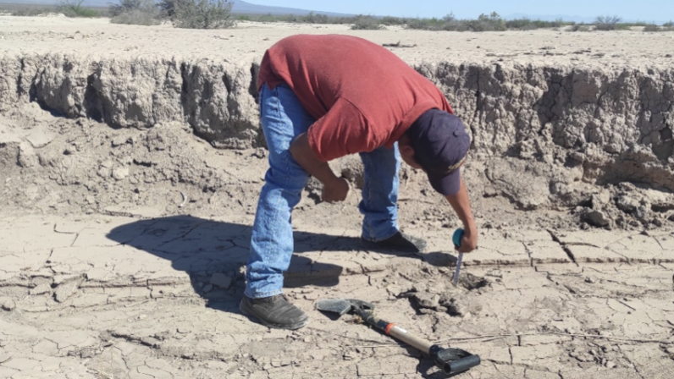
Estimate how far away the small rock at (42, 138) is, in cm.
443.4
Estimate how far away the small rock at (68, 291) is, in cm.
318.8
